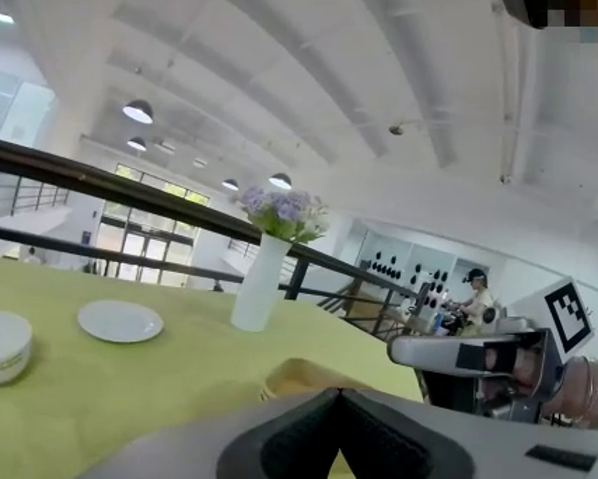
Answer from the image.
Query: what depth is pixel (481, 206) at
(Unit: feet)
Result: 9.5 ft
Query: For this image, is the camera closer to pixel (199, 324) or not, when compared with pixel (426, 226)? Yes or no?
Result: yes
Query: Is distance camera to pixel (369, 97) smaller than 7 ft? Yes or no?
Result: no
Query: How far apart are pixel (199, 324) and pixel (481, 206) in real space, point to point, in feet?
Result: 13.9 ft
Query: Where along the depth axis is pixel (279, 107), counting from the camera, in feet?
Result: 13.6 ft
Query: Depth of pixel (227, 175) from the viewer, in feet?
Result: 20.2 ft
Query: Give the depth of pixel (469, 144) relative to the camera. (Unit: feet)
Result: 9.0 ft
